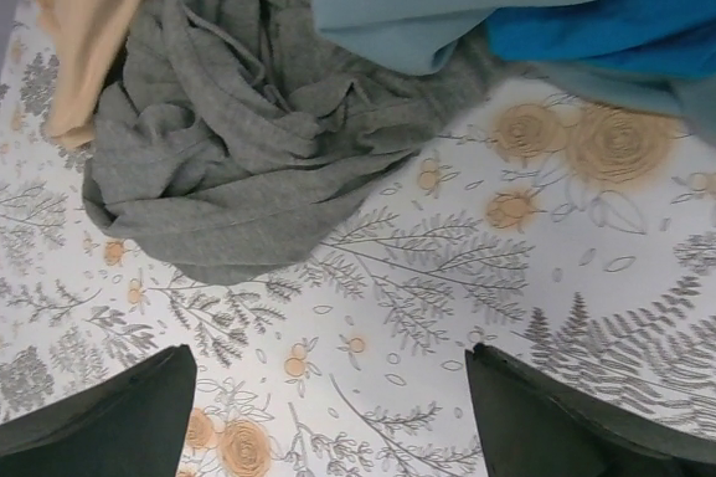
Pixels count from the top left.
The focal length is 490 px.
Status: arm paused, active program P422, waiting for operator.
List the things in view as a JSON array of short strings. ["grey cloth", "pale orange cloth", "dusty blue cloth", "bright blue cloth", "white surface with a floral print", "two dark gripper fingers"]
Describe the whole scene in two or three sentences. Several crumpled pieces of cloth lie on a white surface printed with leafy sprigs, ferns and orange flowers. The cloths are grey, pale orange, dusty blue and bright blue, and they are gathered toward the top of the view. Two dark gripper fingers reach in from the bottom corners.
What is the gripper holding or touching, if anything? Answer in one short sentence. The gripper is open and isn't holding anything.
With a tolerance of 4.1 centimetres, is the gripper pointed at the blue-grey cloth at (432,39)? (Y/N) N.
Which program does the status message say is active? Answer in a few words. Program P422
